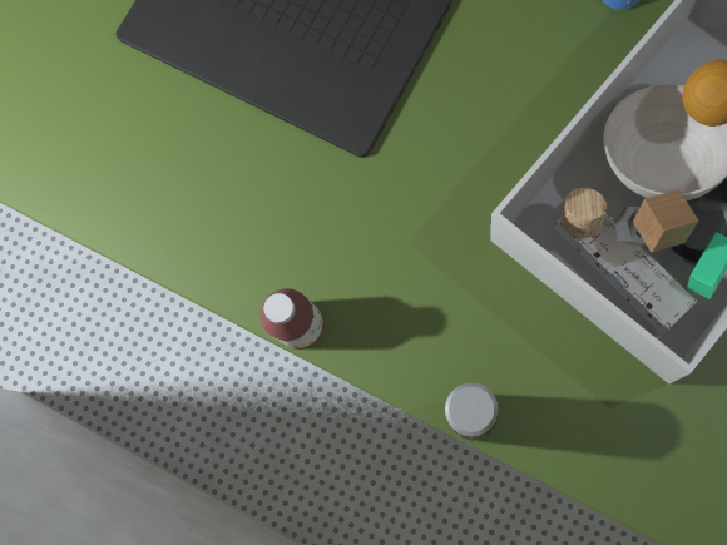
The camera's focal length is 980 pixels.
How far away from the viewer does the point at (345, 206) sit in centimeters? ~117.2 centimeters
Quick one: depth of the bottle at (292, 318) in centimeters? ~104.0 centimeters
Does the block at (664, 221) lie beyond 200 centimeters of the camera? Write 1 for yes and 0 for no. 0
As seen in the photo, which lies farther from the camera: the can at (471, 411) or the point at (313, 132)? the point at (313, 132)
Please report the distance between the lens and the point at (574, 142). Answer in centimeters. ~110.9 centimeters
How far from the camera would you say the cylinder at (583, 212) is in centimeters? ~104.8 centimeters
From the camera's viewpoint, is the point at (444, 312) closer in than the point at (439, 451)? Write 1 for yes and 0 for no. 1
